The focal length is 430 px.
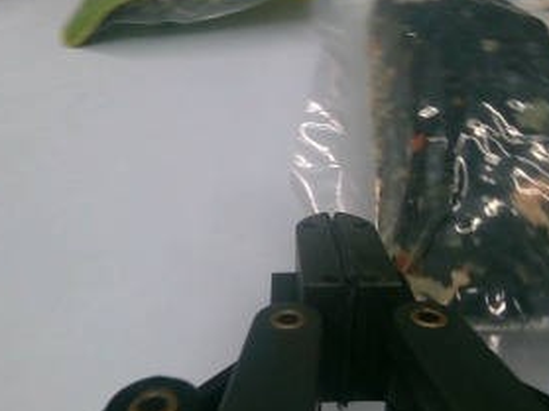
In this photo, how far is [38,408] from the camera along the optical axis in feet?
0.400

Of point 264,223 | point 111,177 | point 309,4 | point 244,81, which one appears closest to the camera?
point 264,223

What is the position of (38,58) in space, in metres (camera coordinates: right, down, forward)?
(-0.128, -0.080, 0.240)

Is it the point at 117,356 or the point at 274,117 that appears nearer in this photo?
the point at 117,356

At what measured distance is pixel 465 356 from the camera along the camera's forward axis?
0.059 metres

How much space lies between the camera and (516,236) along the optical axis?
0.289 feet

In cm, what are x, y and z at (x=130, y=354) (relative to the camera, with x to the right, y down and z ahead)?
(-4.2, 4.4, 12.7)

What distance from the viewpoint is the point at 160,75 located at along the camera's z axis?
0.212m

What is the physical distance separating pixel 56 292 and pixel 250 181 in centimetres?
7.6

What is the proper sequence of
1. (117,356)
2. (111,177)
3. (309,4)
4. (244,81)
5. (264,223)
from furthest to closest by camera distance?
(309,4)
(244,81)
(111,177)
(264,223)
(117,356)

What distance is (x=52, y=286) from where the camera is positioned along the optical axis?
147 mm

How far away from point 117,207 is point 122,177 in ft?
0.049

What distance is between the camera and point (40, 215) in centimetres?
16.8

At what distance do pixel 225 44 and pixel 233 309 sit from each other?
146mm

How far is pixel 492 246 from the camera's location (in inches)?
3.37

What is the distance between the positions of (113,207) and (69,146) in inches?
1.82

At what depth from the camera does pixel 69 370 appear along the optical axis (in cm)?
12.7

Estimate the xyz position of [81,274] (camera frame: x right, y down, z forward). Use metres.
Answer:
(-0.066, 0.024, 0.148)

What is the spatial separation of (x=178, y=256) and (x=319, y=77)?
101mm

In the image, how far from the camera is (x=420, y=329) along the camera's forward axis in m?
0.066

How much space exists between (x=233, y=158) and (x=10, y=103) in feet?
0.419

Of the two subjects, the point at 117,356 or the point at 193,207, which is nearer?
the point at 117,356

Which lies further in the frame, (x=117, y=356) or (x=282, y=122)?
(x=282, y=122)
